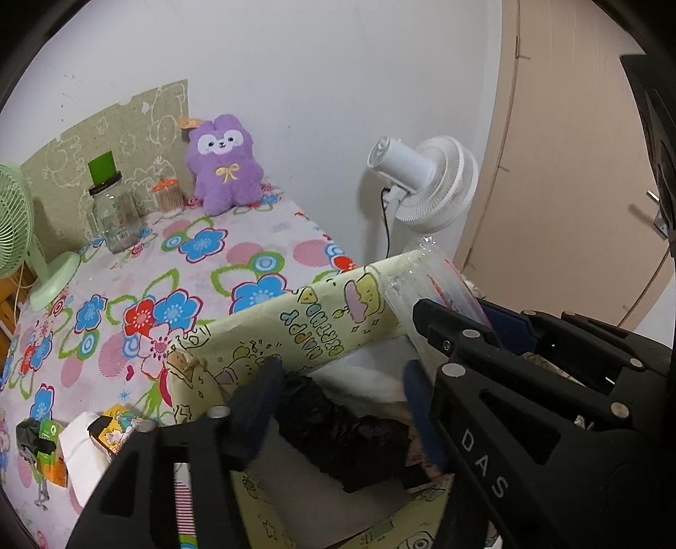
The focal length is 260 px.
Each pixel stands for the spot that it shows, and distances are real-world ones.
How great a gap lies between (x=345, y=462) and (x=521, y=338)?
124 millimetres

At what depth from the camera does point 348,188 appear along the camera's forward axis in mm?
721

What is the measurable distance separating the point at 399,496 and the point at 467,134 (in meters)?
1.091

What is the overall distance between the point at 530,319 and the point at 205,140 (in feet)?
1.771

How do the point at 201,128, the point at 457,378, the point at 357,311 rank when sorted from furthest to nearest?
the point at 201,128
the point at 357,311
the point at 457,378

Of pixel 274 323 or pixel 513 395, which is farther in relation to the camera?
pixel 274 323

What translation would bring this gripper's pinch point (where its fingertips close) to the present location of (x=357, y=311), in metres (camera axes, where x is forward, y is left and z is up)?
(0.051, -0.012, 0.024)

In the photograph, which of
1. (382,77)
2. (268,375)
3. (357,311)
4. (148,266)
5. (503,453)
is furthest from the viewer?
(382,77)

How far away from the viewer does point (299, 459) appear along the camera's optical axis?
0.161 metres

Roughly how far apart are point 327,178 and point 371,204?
19.5 centimetres

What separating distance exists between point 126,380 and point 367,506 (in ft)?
0.845

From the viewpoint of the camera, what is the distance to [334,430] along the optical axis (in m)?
0.146

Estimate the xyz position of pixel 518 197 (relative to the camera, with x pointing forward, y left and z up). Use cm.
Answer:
(79.0, -69.3, 38.0)

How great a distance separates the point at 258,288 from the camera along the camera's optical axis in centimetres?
29.4

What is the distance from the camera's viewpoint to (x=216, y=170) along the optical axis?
39.0 cm

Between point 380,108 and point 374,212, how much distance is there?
0.348 metres

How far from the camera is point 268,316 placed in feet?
0.475

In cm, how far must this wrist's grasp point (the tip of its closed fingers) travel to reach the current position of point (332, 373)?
6.6

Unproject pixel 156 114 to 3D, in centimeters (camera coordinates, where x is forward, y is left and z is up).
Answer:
(33.1, 37.7, 37.0)

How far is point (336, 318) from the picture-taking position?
0.177 metres

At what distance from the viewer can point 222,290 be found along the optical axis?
11.41 inches

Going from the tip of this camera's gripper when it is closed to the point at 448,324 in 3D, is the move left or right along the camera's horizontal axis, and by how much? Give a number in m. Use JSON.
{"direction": "right", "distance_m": 0.047}

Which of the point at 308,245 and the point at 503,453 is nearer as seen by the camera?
the point at 503,453

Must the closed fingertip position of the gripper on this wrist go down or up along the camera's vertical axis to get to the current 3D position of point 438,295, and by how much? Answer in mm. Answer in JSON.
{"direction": "up", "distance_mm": 34}

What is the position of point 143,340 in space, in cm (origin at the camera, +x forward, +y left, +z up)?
(22.9, 22.4, -5.1)

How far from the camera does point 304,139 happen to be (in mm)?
558

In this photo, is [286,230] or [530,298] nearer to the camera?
[286,230]
